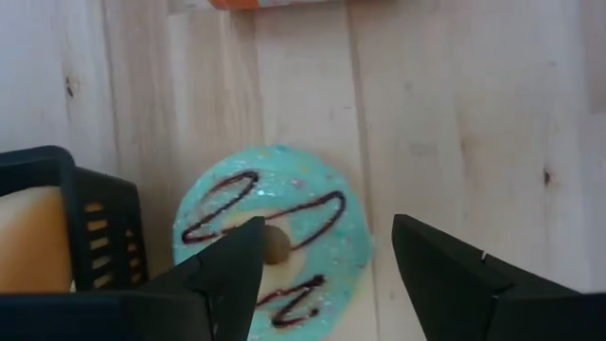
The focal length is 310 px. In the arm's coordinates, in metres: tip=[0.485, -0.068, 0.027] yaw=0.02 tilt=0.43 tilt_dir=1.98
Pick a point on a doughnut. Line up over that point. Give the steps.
Doughnut: at (272, 183)
Spot straight below the gripper: (335, 223)
Offset right in the image ≈ -0.025 m
Offset up in the image ≈ 0.015 m
Image right, in the arm's axes = (cos(yaw), sin(yaw)) = (cos(0.02), sin(0.02)) = (1.000, 0.020)
Image up, in the arm's axes = (-sin(yaw), cos(yaw)) = (-0.020, 1.000)
Move = offset right · image right + offset up · image up = -0.025 · (1.000, 0.020) + 0.015 · (-0.020, 1.000) = (-0.025, 0.014) m
New position = tip + move = (0.485, -0.068) + (-0.025, 0.014) = (0.460, -0.054) m
Length of the move = √((-0.025)² + 0.014²) = 0.029 m
Lined up already (within 0.02 m)? 0.029 ≥ 0.02, so no
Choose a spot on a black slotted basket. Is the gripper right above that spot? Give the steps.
Black slotted basket: at (99, 195)
Spot straight below the gripper: (335, 223)
Offset right in the image ≈ -0.092 m
Offset up in the image ≈ 0.011 m
Image right, in the arm's axes = (cos(yaw), sin(yaw)) = (cos(0.02), sin(0.02)) = (1.000, 0.020)
Image up, in the arm's axes = (-sin(yaw), cos(yaw)) = (-0.020, 1.000)
Move = offset right · image right + offset up · image up = -0.092 · (1.000, 0.020) + 0.011 · (-0.020, 1.000) = (-0.092, 0.009) m
New position = tip + move = (0.485, -0.068) + (-0.092, 0.009) = (0.393, -0.059) m
Length of the move = √((-0.092)² + 0.009²) = 0.092 m
Lined up (within 0.02 m)? 0.092 ≥ 0.02, so no
